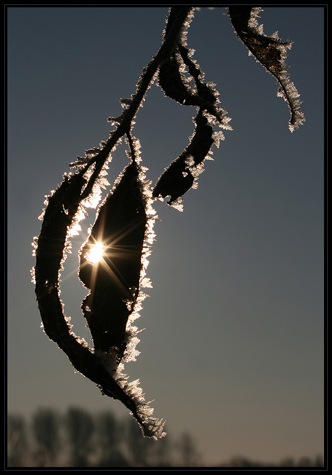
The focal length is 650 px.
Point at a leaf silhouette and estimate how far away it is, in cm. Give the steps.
Location: (114, 264)
Edges: (114, 367), (131, 163)
Apparent span = sqrt((131 - 114)^2 + (367 - 163)^2) = 205 px
Real span: about 5.0 cm
Depth = focal length * real span / apparent span = 650 * 5.0 / 205 = 15.9 cm
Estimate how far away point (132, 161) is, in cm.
16.9
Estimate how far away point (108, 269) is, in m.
0.160
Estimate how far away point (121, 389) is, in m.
0.156
